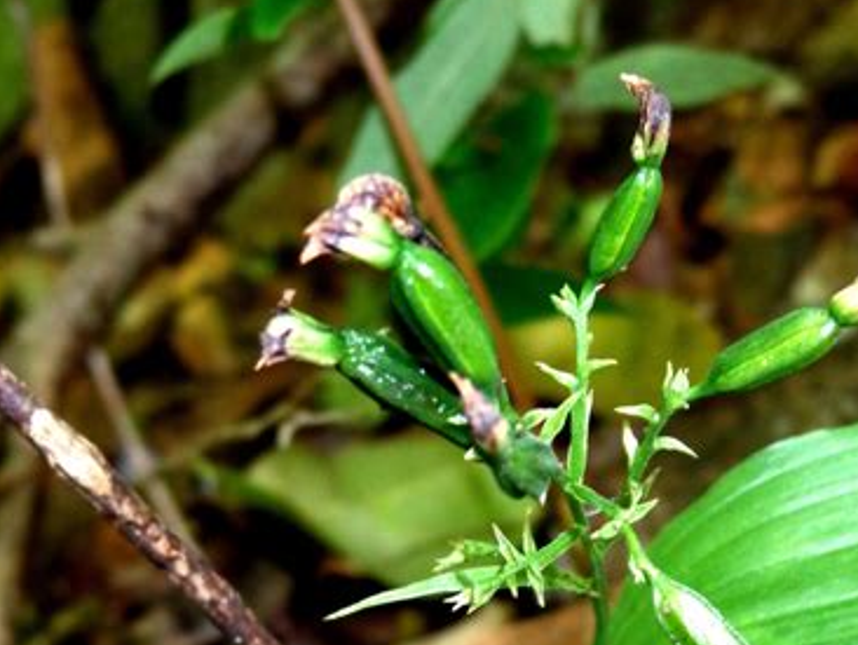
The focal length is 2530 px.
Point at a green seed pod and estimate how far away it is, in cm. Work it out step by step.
Position in the image: (772, 352)
Opposite edges: (690, 392), (835, 320)
Span in pixels = √((835 − 690)² + (392 − 320)²) = 162 px
True span ≈ 1.8 cm
Distance from the camera = focal length × true span / span in pixels = 2530 × 1.8 / 162 = 28.1 cm
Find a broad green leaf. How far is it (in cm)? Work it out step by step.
Position in the image: (387, 500)
Opposite edges: (247, 479), (526, 514)
Span in pixels = √((526 − 247)² + (514 − 479)²) = 281 px
True span ≈ 5.4 cm
Distance from the camera = focal length × true span / span in pixels = 2530 × 5.4 / 281 = 48.6 cm
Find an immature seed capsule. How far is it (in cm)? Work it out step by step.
Position in the image: (364, 367)
Opposite edges: (270, 320), (470, 432)
Span in pixels = √((470 − 270)² + (432 − 320)²) = 229 px
True span ≈ 2.5 cm
Distance from the camera = focal length × true span / span in pixels = 2530 × 2.5 / 229 = 27.6 cm
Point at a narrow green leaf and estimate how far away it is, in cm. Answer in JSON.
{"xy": [446, 73], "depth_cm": 44.6}
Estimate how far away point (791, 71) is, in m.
0.58
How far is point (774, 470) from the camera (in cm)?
30.5
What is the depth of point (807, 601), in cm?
29.8
